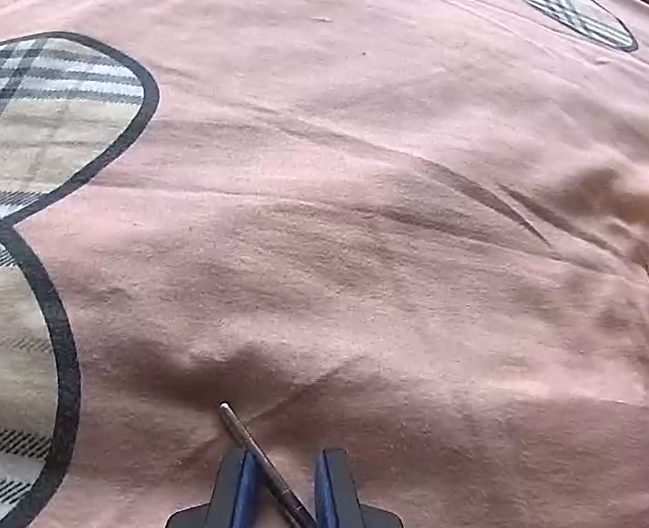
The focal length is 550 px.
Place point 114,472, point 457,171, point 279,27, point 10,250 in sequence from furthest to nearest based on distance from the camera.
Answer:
point 279,27 > point 457,171 > point 10,250 > point 114,472

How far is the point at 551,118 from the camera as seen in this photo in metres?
0.23

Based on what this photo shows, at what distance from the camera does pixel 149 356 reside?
0.420 feet

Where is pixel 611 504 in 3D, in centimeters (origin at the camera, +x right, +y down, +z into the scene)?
(8.4, 6.5, 13.2)

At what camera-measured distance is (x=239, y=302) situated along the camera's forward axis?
14.3 centimetres

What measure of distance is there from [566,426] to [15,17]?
269 mm

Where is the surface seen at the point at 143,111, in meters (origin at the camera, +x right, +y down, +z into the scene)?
(-0.061, -0.054, 0.180)

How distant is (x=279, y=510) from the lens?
11.4 centimetres

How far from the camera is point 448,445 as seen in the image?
132mm

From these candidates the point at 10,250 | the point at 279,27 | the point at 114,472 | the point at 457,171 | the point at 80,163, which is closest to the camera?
the point at 114,472

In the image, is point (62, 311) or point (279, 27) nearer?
point (62, 311)

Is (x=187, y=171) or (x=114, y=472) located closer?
(x=114, y=472)

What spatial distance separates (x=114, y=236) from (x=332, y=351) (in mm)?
68

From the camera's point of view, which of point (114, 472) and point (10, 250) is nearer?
point (114, 472)

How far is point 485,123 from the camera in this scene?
217 millimetres

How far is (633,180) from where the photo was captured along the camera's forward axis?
22.4 cm

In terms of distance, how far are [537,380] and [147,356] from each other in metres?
0.11

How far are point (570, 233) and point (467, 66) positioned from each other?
0.10 meters

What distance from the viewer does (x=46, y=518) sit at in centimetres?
10.0

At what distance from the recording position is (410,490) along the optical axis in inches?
4.84

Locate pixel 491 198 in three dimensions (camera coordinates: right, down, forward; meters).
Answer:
(0.059, -0.024, 0.190)

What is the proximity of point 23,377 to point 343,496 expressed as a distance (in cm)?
8.0

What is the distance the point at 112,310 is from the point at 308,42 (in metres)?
0.15
